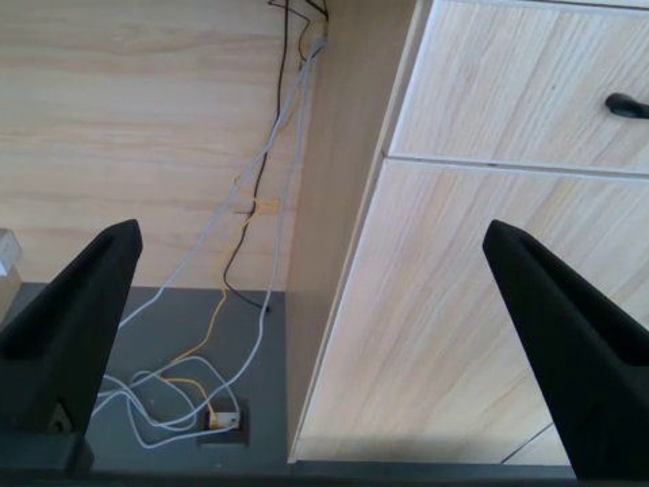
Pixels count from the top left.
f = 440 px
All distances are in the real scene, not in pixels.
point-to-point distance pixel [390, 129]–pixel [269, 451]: 87 cm
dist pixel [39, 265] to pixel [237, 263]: 53 cm
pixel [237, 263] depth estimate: 120 cm
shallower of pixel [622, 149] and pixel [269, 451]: Pixel [622, 149]
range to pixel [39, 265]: 117 cm
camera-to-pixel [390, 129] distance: 37 cm
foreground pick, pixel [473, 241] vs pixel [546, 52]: Pixel [546, 52]
